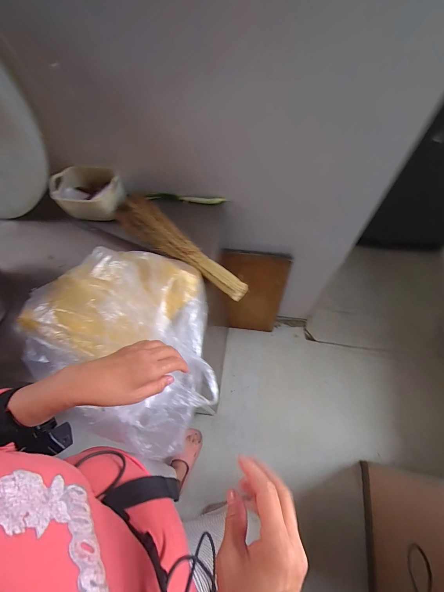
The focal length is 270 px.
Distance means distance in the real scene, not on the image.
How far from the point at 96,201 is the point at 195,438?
37.24 inches

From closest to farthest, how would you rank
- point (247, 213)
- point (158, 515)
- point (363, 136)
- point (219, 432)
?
point (158, 515) → point (363, 136) → point (247, 213) → point (219, 432)

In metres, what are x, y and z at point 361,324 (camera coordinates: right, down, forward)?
(0.686, 0.142, 1.308)

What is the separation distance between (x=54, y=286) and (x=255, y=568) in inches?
22.34

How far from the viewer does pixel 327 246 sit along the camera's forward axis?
30.92 inches

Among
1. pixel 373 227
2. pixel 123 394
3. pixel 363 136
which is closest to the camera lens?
pixel 123 394

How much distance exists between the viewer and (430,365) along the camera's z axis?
3.885 feet

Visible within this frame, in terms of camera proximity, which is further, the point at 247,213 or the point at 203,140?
the point at 247,213

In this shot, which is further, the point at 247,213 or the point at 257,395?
the point at 257,395

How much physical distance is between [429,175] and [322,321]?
0.738m

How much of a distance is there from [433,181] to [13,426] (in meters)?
1.439

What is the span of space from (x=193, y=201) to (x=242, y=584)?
0.675m

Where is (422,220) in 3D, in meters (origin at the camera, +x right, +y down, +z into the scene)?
(0.905, -0.342, 1.197)

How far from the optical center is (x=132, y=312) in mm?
466

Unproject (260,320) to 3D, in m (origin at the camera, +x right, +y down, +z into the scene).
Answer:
(0.177, 0.116, 1.233)

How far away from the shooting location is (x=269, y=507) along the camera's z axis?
230 mm

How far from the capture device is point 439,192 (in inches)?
42.73

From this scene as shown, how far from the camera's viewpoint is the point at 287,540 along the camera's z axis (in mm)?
211

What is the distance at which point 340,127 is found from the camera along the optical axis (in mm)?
549

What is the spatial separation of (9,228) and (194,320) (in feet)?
1.994

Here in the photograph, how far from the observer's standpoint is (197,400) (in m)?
0.437

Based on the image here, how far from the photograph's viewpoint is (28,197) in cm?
64.6

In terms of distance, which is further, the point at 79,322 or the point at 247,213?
the point at 247,213
